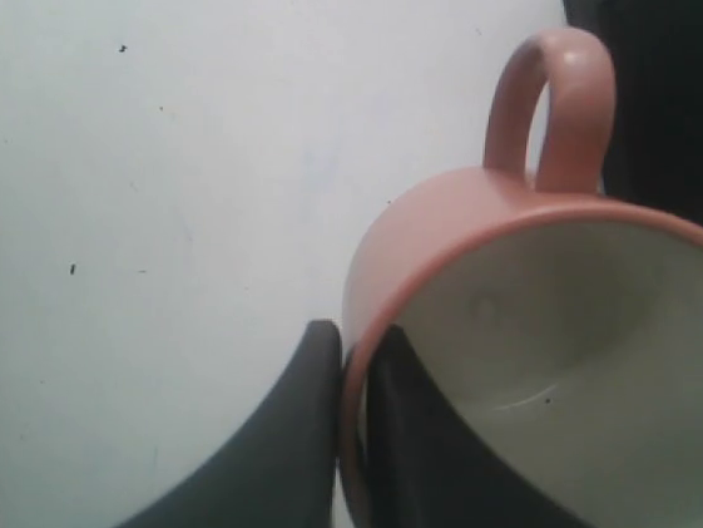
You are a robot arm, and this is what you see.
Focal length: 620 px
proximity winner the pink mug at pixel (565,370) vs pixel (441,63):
pink mug at pixel (565,370)
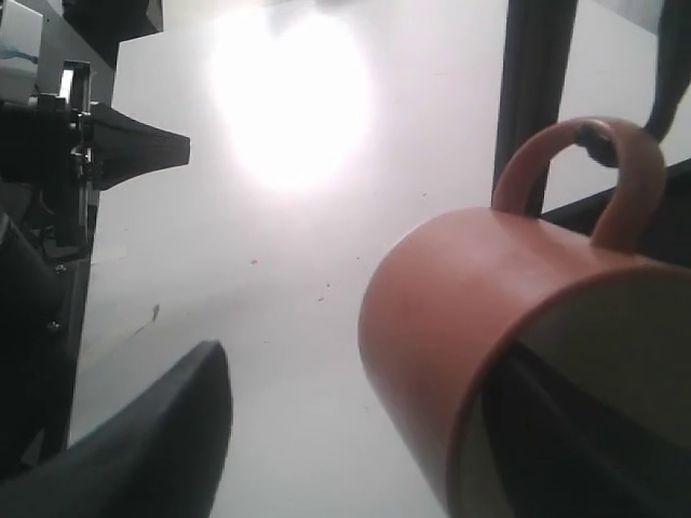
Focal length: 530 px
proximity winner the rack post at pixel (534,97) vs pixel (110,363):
rack post at pixel (534,97)
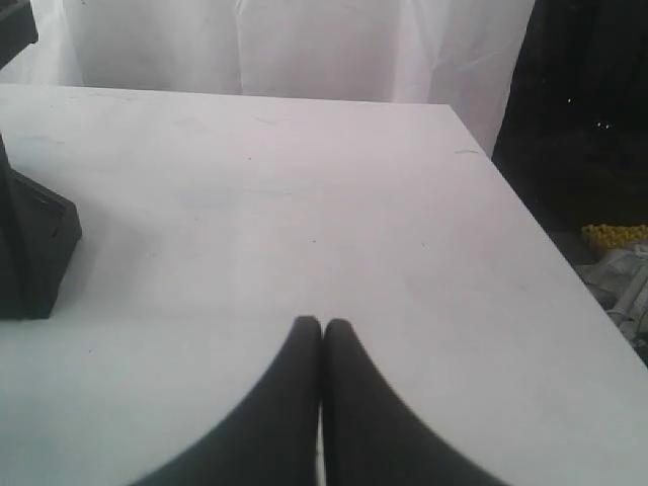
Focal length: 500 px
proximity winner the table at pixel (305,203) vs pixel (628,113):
table at pixel (305,203)
